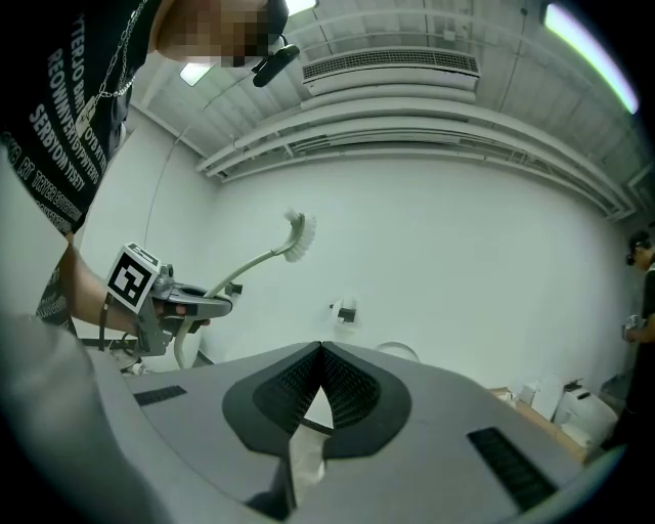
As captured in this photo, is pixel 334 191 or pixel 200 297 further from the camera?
pixel 334 191

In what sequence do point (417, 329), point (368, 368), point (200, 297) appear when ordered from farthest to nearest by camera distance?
point (417, 329) → point (200, 297) → point (368, 368)

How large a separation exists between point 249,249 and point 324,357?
1610mm

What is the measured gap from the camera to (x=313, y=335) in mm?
1107

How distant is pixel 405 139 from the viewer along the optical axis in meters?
1.091

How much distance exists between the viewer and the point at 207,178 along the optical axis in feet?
5.830

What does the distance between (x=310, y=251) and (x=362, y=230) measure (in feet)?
1.461

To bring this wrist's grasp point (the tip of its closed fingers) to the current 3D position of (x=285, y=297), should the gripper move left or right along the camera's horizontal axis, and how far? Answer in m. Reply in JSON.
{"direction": "left", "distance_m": 0.330}

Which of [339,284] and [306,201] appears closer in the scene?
[339,284]

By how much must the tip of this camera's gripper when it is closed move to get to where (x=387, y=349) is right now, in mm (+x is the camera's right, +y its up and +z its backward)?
(365, -440, -697)

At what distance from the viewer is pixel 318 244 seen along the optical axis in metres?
1.243

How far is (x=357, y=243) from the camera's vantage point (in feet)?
3.747

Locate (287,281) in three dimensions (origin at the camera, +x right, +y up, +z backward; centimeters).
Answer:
(-32.3, -14.3, -126.7)

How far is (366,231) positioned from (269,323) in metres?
1.102

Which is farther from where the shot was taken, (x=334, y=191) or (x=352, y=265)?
(x=334, y=191)

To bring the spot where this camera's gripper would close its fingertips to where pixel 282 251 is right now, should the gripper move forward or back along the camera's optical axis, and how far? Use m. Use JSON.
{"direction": "forward", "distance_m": 0.178}

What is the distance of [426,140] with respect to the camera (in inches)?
40.69

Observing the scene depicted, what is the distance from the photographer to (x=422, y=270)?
0.958 metres

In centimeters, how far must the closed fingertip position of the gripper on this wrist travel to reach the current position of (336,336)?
105.7

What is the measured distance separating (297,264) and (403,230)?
87.0cm

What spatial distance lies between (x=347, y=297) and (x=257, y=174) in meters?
1.860

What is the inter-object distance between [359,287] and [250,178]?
75.32 inches

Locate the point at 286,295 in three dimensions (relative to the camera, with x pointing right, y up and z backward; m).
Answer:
(-0.328, -0.251, -1.245)

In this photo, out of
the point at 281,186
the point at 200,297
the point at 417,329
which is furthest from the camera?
the point at 281,186

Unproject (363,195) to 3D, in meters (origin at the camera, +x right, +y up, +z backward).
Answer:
(0.315, 0.572, -1.204)

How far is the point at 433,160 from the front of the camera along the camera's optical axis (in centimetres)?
106.7

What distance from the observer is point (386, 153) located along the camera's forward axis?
114.2 cm
